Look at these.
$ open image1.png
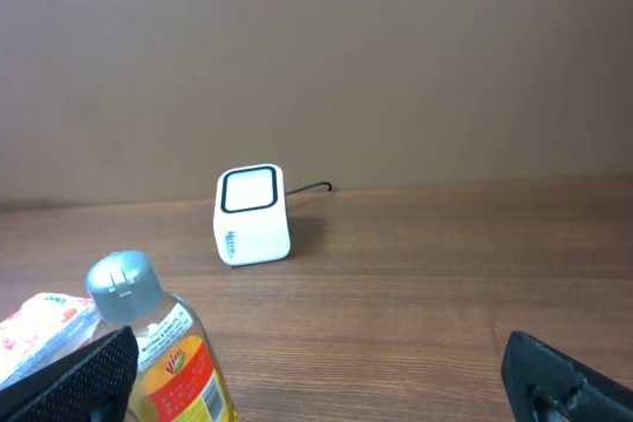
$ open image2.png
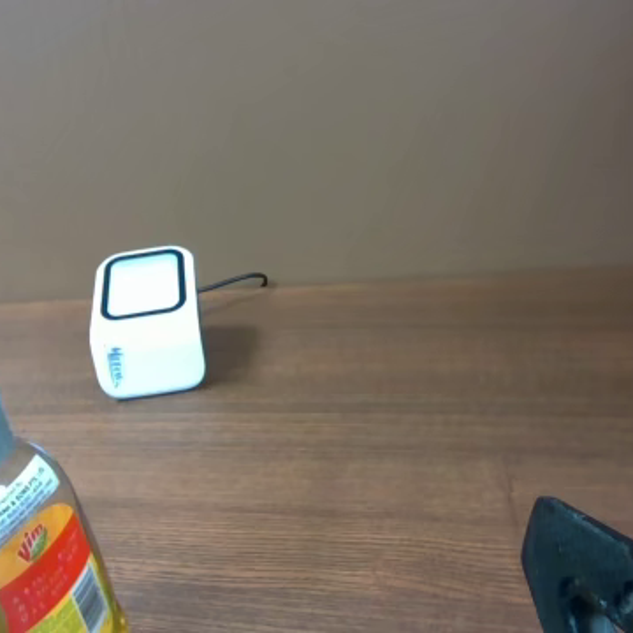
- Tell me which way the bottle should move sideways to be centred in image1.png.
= right
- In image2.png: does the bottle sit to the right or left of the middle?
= left
